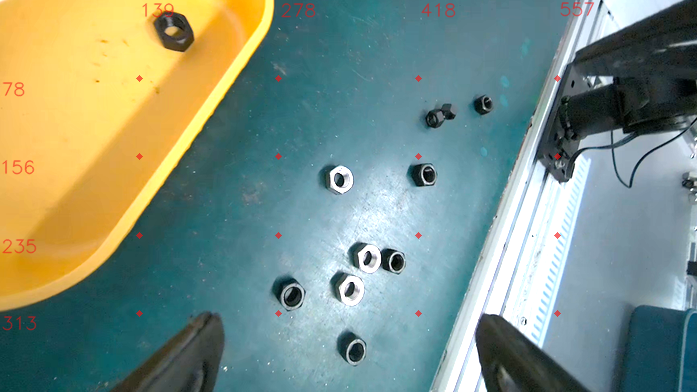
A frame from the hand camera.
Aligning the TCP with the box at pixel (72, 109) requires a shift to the left.
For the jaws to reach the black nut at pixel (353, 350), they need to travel 0 inches to the right, 6 inches down and 4 inches forward.
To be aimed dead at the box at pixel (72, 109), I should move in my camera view up.
